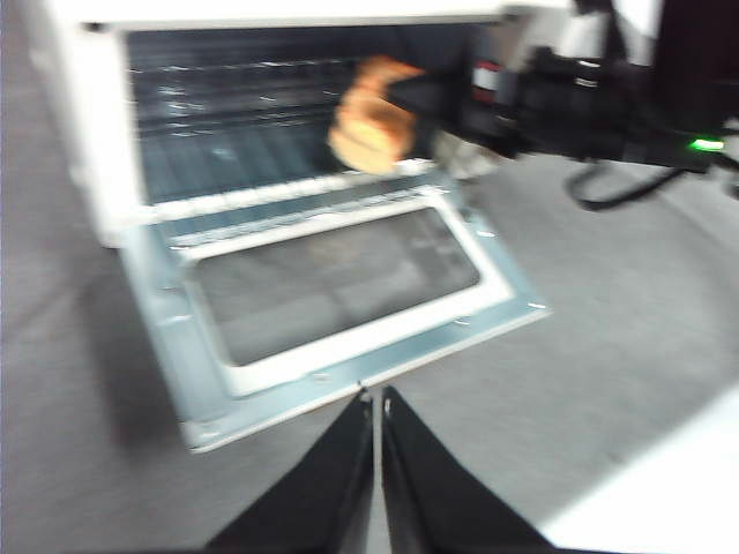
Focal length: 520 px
camera depth of the spot at pixel [707, 121] (centimetres): 28.1
the spot at pixel [363, 354] camera range (centimetres): 36.1
which farther the spot at pixel [236, 297] vs the spot at pixel [199, 513]: spot at pixel [236, 297]
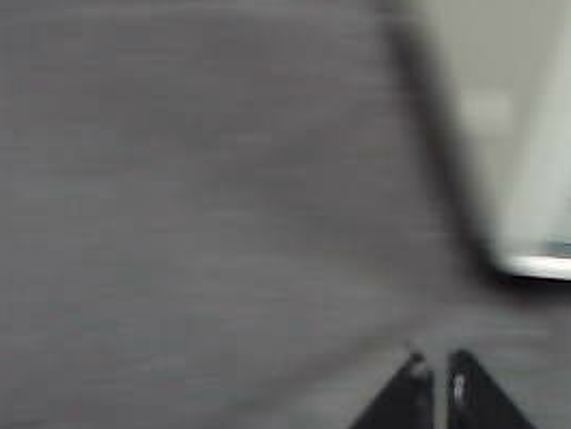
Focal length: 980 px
camera depth of the spot at pixel [91, 281] (centimetres): 30.8
the spot at pixel [451, 160] camera range (centimetres): 38.9
which farther the spot at pixel [138, 9] vs the spot at pixel [57, 393]: spot at pixel [138, 9]
